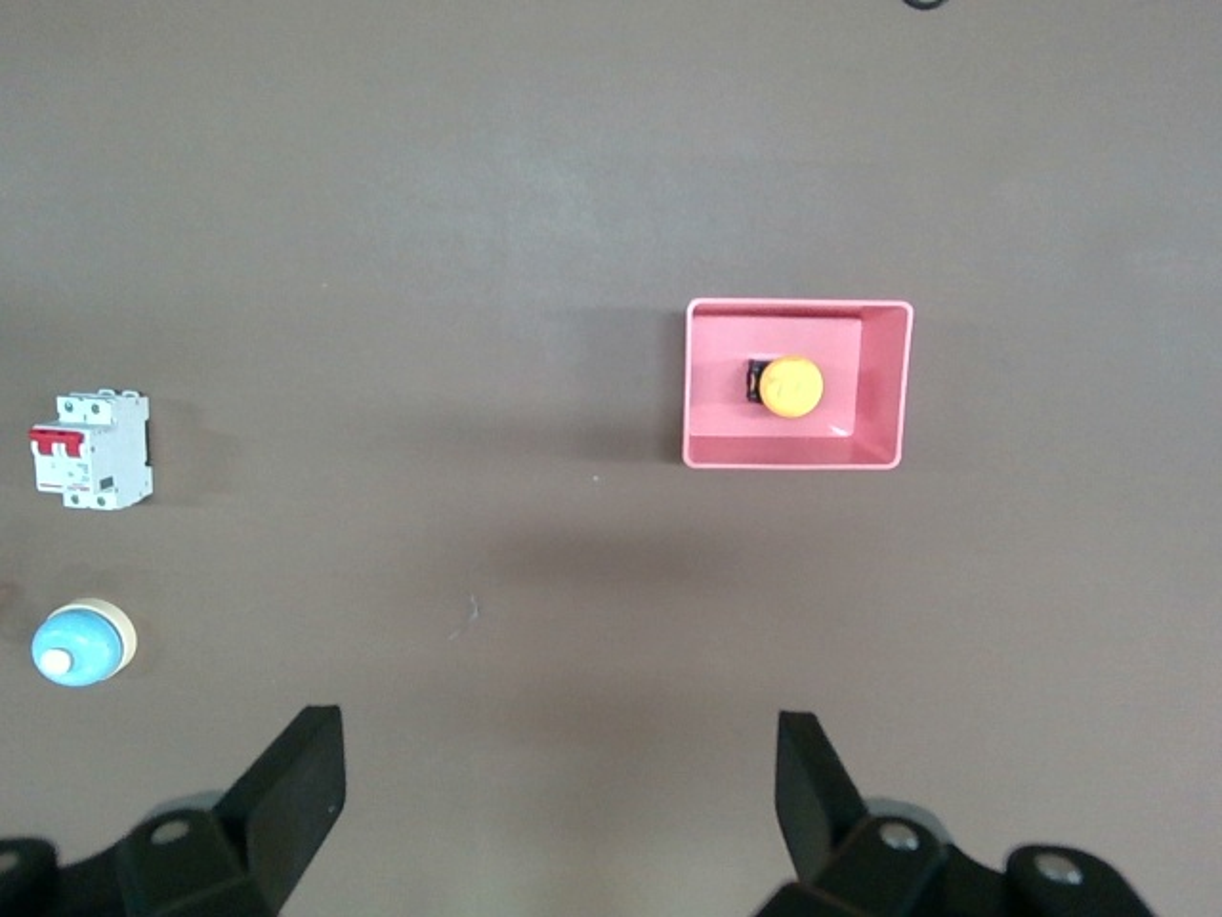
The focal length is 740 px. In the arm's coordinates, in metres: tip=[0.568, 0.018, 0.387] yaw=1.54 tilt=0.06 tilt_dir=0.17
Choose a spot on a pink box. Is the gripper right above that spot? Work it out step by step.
Pink box: at (797, 455)
Going straight down, the gripper lands at: (589, 449)
Gap right in the image ≈ 0.144 m
Gap up in the image ≈ -0.001 m
Image right, in the arm's axes = (cos(yaw), sin(yaw)) = (cos(1.54), sin(1.54)) = (0.031, 1.000)
Image up, in the arm's axes = (-sin(yaw), cos(yaw)) = (-1.000, 0.031)
Move = gap right · image right + gap up · image up = 0.144 · (0.031, 1.000) + (-0.001) · (-1.000, 0.031) = (0.005, 0.144) m
Goal = tip + move = (0.568, 0.018) + (0.005, 0.144) = (0.573, 0.162) m
Distance to move = √(0.005² + 0.144²) = 0.144 m
Lined up (within 0.02 m)? 0.144 ≥ 0.02, so no
